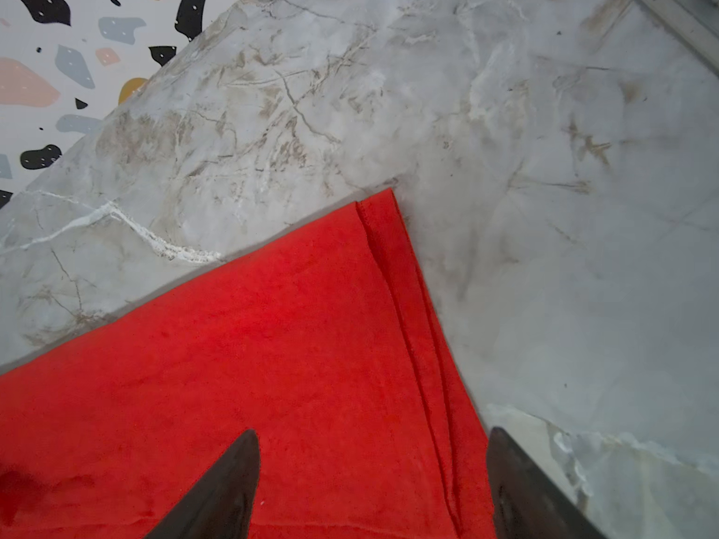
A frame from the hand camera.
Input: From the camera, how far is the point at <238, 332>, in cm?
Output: Approx. 21.9 cm
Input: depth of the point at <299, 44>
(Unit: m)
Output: Approx. 0.259 m
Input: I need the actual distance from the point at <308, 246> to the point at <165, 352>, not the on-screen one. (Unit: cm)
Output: Approx. 13.8 cm
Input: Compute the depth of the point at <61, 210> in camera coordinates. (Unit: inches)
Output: Approx. 13.6 in
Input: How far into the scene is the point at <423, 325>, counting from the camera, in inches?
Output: Approx. 6.8 in
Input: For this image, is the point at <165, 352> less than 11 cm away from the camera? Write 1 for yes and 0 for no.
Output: 0
